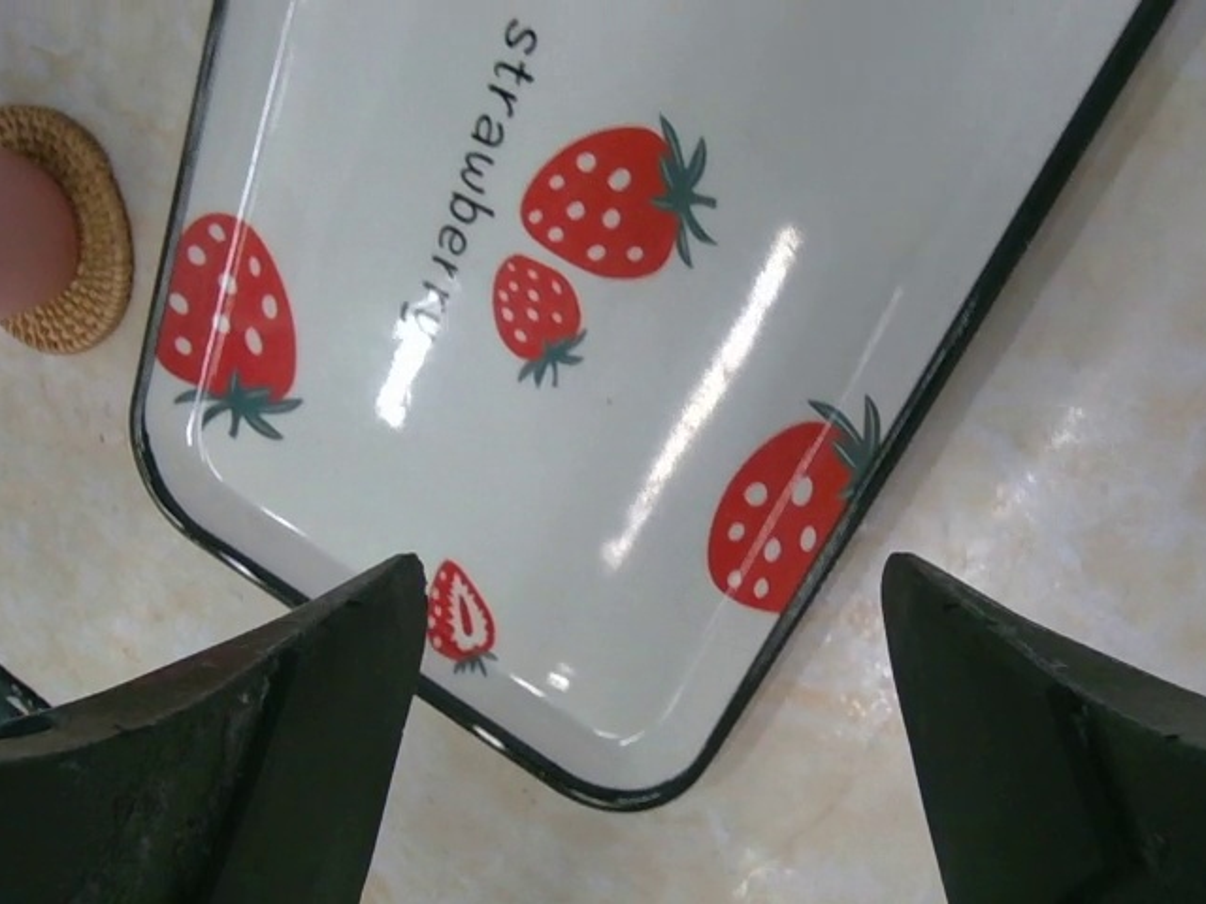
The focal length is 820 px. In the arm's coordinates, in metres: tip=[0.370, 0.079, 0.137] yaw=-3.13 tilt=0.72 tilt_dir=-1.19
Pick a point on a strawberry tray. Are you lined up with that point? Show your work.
Strawberry tray: pixel (594, 249)
Going straight down, the gripper lands at: (772, 452)
Offset right in the picture: about -0.059 m
Offset up in the picture: about 0.063 m
Picture right, in the arm's axes = (cos(yaw), sin(yaw)) = (cos(-3.13), sin(-3.13)) = (-1.000, -0.012)
Picture up, in the arm's axes = (-sin(yaw), cos(yaw)) = (0.012, -1.000)
Move = offset right * picture right + offset up * picture up = -0.059 * (-1.000, -0.012) + 0.063 * (0.012, -1.000) = (0.060, -0.062) m
Goal = tip + move = (0.370, 0.079) + (0.060, -0.062) = (0.430, 0.017) m
Distance to move = sqrt(0.060^2 + (-0.062)^2) = 0.086 m
Lined up (within 0.02 m)? 0.086 >= 0.02, so no
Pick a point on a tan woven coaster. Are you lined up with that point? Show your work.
Tan woven coaster: pixel (72, 321)
Going straight down, the gripper lands at: (772, 452)
Offset right in the picture: about -0.301 m
Offset up in the picture: about 0.037 m
Picture right, in the arm's axes = (cos(yaw), sin(yaw)) = (cos(-3.13), sin(-3.13)) = (-1.000, -0.012)
Picture up, in the arm's axes = (-sin(yaw), cos(yaw)) = (0.012, -1.000)
Move = offset right * picture right + offset up * picture up = -0.301 * (-1.000, -0.012) + 0.037 * (0.012, -1.000) = (0.301, -0.033) m
Goal = tip + move = (0.370, 0.079) + (0.301, -0.033) = (0.671, 0.046) m
Distance to move = sqrt(0.301^2 + (-0.033)^2) = 0.303 m
Lined up (within 0.02 m)? 0.303 >= 0.02, so no
